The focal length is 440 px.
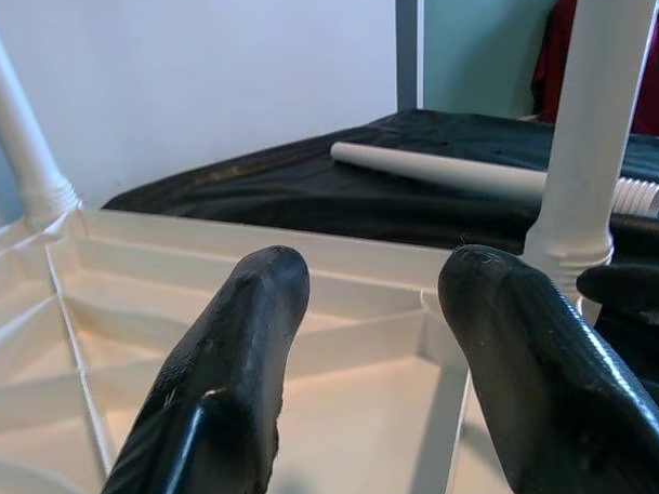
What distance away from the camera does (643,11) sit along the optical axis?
8.72 inches

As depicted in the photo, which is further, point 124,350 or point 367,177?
point 367,177

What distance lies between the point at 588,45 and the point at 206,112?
0.462 meters

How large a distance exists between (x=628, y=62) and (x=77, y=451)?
33.0 cm

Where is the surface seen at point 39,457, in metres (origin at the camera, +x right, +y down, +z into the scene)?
(-0.124, 0.090, 0.192)

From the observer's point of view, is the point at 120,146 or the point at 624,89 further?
the point at 120,146

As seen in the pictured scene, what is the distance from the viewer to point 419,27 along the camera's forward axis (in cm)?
92.1

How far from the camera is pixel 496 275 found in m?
0.078

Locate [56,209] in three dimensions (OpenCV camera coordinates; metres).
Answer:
(-0.295, -0.041, 0.485)

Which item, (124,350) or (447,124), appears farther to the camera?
(447,124)

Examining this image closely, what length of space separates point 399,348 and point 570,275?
0.124 metres

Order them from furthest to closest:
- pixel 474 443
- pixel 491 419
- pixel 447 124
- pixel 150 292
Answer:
pixel 447 124, pixel 150 292, pixel 474 443, pixel 491 419

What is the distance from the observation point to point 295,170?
61.6 centimetres

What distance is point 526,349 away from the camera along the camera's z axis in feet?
0.208

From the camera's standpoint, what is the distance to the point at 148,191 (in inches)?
20.55

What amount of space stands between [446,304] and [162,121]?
1.740 feet

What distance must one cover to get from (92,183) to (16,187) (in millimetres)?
72

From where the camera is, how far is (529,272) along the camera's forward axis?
7.4 cm

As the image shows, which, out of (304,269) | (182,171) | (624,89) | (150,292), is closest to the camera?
(304,269)

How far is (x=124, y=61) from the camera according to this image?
1.637ft

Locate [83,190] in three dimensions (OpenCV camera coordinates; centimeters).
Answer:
(-27.6, -6.3, 50.2)

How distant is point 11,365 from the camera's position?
9.83 inches

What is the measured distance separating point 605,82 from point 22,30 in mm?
501
